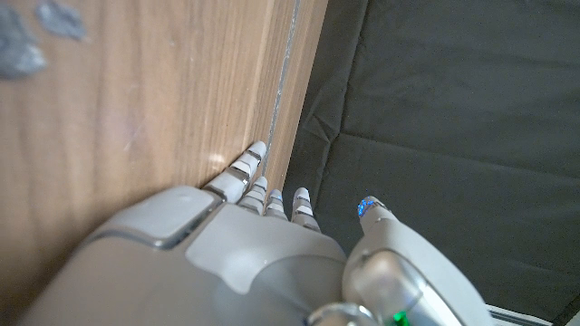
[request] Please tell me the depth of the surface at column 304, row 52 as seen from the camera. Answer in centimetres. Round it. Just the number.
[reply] 33
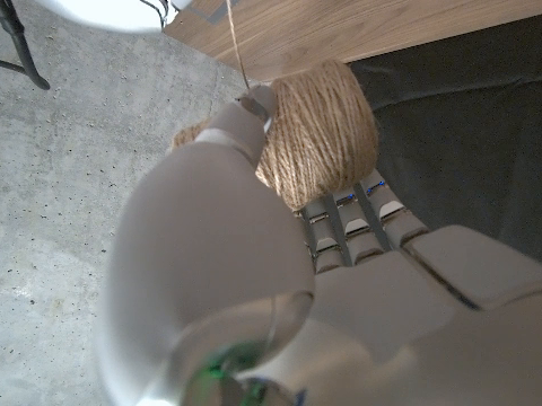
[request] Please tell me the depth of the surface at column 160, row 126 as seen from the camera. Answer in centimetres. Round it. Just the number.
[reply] 79
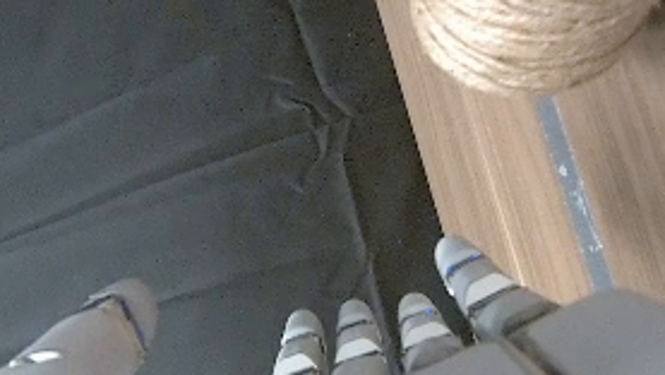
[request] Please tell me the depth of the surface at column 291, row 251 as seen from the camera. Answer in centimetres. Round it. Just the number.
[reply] 49
